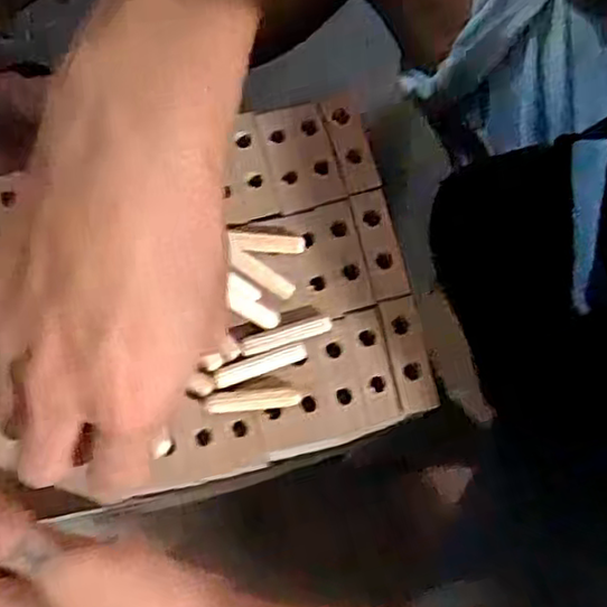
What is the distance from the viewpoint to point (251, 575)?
52.7 cm

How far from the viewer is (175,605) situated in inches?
11.08

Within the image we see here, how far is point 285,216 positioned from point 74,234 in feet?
0.45

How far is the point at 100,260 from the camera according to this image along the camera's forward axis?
21.6 centimetres

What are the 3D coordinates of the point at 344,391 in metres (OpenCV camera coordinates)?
(0.018, 0.038, 0.322)

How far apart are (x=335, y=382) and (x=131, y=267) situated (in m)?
0.13

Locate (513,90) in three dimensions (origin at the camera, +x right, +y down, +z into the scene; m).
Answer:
(0.156, -0.158, 0.552)

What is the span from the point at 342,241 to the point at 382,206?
2.4cm

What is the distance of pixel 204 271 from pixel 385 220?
0.13 m

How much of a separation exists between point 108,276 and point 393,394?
14.9 cm

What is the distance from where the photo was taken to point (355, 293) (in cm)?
32.9

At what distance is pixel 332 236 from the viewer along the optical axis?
33.5 centimetres

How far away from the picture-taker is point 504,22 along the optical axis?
54.6cm

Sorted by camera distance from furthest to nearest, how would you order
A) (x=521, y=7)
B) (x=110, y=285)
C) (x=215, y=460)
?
(x=521, y=7) → (x=215, y=460) → (x=110, y=285)

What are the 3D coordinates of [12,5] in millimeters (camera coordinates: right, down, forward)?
(-326, -334, 841)

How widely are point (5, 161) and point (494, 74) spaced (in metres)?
0.52

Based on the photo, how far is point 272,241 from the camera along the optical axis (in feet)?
1.07

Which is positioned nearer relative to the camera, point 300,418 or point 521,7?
point 300,418

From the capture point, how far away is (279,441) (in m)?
0.32

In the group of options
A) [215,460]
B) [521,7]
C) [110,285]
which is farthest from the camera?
[521,7]

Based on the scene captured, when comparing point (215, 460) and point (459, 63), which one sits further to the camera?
point (459, 63)

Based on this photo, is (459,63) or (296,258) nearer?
(296,258)

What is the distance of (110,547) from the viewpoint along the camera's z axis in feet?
0.93
